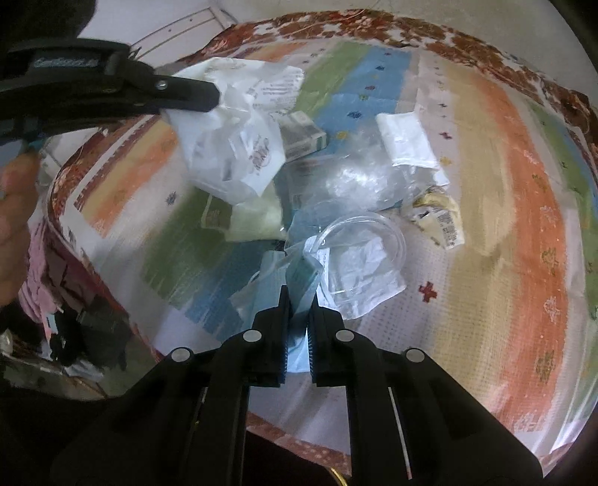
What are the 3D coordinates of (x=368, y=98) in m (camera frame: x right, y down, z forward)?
(0.125, -0.239, 0.331)

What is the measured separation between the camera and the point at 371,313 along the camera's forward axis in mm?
175

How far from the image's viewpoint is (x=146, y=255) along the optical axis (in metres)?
0.248

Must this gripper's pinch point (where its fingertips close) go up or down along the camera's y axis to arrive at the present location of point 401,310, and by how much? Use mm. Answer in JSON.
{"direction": "down", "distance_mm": 25}

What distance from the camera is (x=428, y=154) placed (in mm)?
157

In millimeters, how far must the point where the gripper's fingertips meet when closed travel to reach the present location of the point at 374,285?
74

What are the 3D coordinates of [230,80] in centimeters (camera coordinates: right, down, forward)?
(-4.2, -9.9, 11.6)

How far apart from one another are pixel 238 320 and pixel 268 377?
0.139 m

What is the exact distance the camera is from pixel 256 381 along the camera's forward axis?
65mm

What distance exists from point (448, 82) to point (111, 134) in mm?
951

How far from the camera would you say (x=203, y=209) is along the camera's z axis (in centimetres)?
26.5

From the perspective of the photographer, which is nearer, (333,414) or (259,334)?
(259,334)

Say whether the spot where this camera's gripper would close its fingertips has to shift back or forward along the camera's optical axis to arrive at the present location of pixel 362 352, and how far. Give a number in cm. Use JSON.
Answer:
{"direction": "back", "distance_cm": 6.2}

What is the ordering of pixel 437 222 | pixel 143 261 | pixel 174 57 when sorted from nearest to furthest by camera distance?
pixel 437 222
pixel 143 261
pixel 174 57

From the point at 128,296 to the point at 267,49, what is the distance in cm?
81.6

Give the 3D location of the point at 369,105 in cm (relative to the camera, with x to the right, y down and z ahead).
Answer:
(12.0, -21.6, 32.0)

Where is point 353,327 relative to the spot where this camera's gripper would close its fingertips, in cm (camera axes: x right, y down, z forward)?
(4.5, 3.6, 4.2)

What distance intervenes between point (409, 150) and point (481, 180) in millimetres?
158

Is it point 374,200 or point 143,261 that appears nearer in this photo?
point 374,200

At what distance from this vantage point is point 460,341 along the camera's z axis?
145 millimetres

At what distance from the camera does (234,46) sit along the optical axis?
0.706 meters

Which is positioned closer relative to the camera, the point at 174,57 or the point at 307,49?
the point at 307,49

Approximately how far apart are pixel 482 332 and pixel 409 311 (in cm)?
8.1

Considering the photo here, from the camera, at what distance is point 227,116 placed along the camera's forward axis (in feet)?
0.407

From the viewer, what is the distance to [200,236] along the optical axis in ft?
0.807

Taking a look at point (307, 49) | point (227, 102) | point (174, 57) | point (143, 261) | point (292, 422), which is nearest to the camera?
point (227, 102)

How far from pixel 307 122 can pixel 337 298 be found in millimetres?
235
